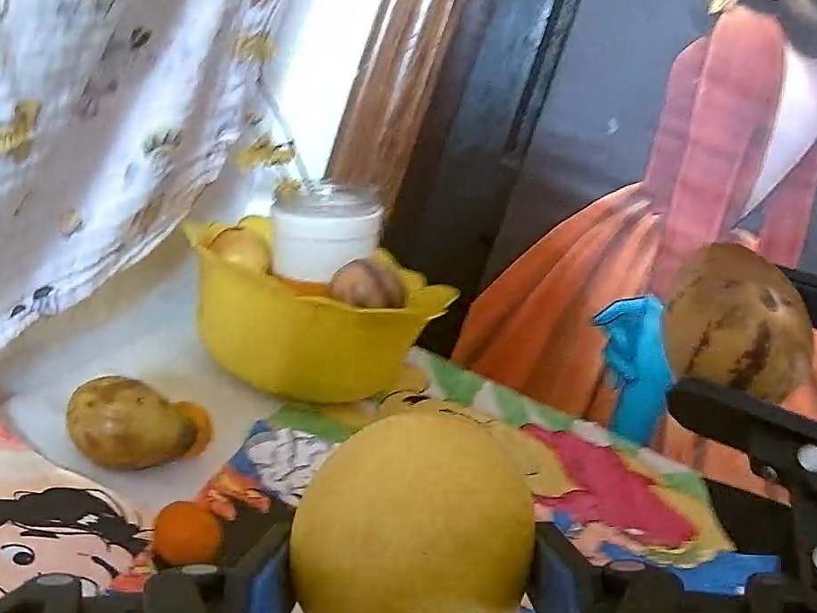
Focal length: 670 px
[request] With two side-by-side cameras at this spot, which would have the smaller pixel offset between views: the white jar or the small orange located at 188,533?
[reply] The white jar
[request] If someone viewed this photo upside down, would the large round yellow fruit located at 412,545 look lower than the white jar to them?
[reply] No
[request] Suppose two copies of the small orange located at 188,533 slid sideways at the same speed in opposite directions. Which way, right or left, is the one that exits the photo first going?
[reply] Left
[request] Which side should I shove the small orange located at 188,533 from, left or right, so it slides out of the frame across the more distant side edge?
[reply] Left
